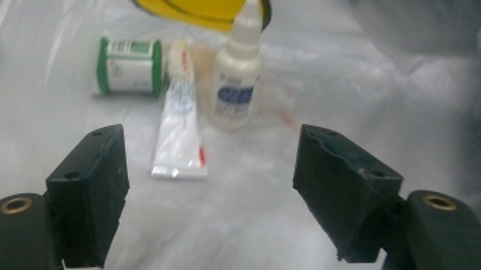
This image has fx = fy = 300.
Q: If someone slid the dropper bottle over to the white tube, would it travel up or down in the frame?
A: Down
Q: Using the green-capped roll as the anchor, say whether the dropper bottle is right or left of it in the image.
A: Right
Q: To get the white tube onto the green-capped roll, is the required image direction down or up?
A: Up
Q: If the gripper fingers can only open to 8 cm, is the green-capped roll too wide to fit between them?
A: No
